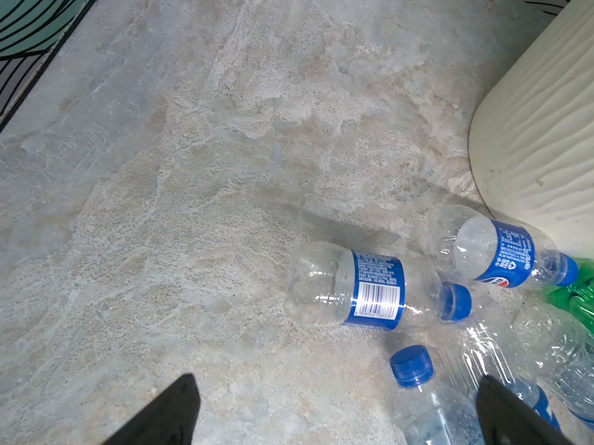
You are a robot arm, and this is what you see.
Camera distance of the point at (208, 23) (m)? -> 0.320
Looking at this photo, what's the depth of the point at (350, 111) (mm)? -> 310
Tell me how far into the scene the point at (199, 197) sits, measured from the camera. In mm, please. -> 277
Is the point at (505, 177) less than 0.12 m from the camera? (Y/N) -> N.
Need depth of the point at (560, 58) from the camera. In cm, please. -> 19.2
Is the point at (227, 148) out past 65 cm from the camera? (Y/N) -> N.
